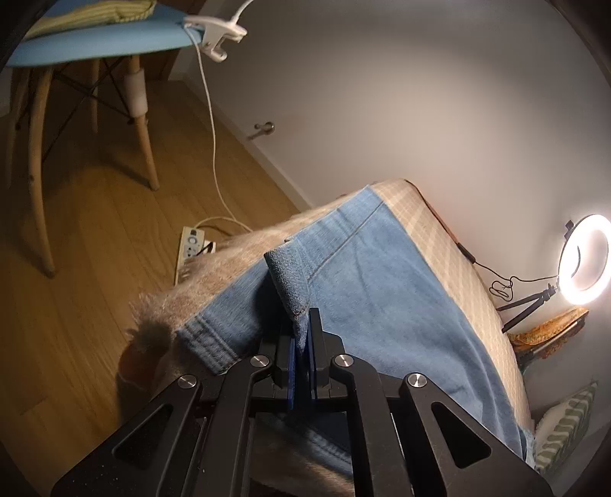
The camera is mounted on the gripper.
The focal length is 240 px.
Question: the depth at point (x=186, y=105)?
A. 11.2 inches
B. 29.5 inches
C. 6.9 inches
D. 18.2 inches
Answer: B.

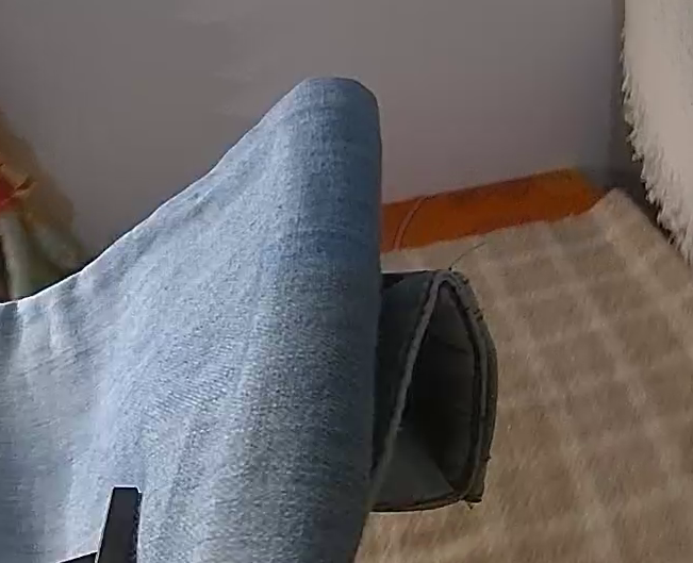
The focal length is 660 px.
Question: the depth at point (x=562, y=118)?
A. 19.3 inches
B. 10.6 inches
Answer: A.

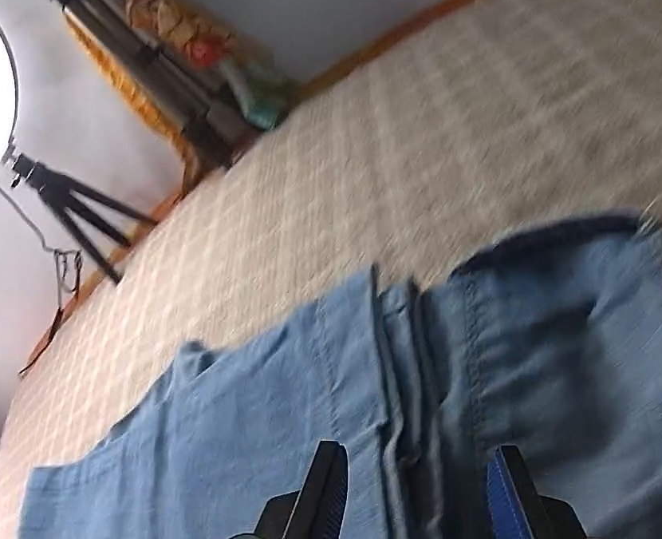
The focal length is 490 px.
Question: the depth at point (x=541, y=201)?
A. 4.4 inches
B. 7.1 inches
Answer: B.

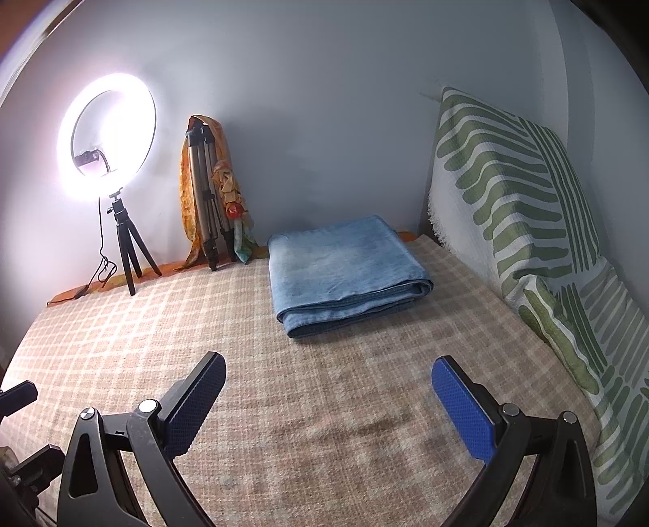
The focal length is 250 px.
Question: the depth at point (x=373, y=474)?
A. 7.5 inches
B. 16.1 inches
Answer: A.

